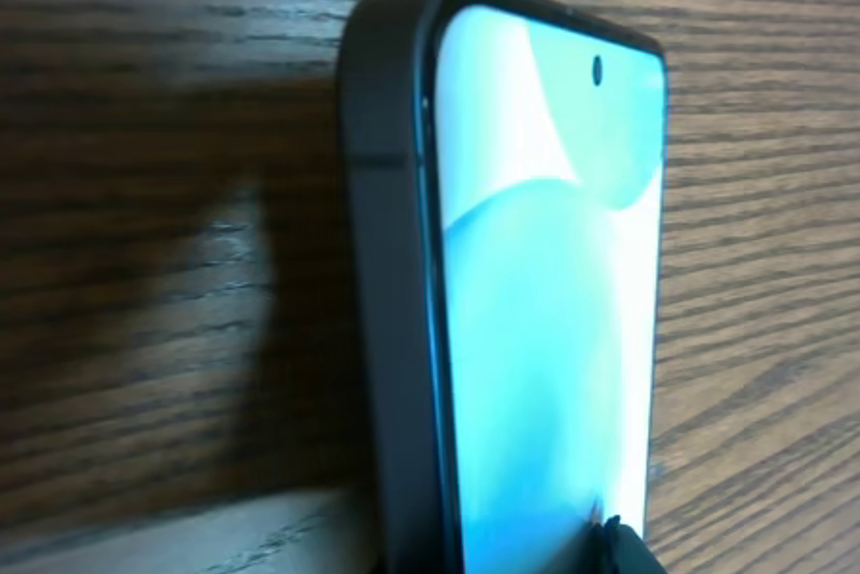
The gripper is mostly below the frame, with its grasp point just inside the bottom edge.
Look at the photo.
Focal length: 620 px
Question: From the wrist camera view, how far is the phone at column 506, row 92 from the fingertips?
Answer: The phone at column 506, row 92 is 6.8 cm away.

